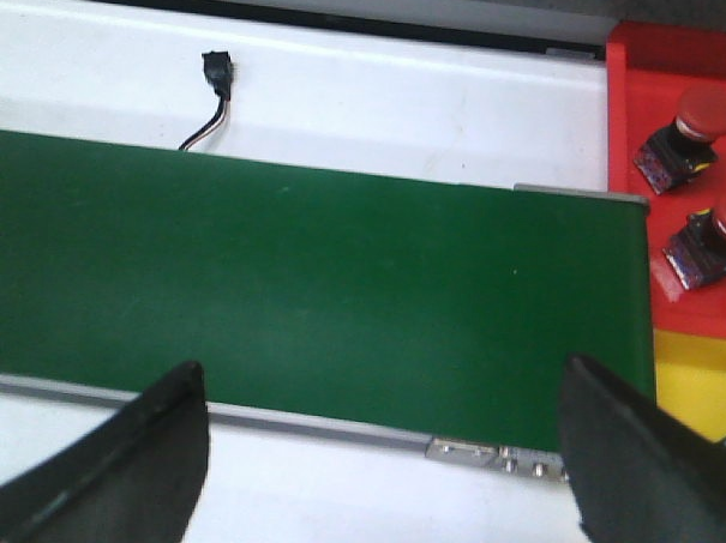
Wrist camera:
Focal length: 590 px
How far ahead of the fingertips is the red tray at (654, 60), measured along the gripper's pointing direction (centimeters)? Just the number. 38.4
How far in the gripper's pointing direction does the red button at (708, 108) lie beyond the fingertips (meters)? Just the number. 0.268
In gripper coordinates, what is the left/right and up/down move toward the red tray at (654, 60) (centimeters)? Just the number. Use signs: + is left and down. (-20.6, -4.0)
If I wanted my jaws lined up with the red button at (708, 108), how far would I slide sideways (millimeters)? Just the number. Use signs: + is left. -193
